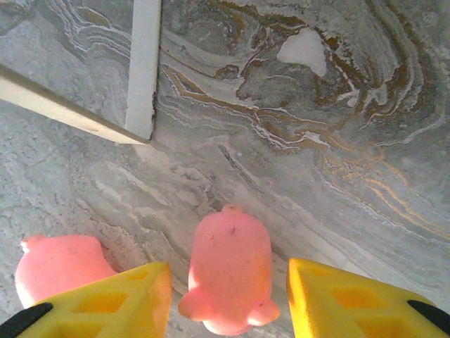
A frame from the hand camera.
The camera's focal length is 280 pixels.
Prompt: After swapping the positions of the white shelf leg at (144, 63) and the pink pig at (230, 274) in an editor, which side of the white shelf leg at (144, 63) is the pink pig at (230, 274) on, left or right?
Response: left

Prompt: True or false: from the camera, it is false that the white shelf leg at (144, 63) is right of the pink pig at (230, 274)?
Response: true

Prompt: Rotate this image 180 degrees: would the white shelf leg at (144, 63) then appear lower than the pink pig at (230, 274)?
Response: yes

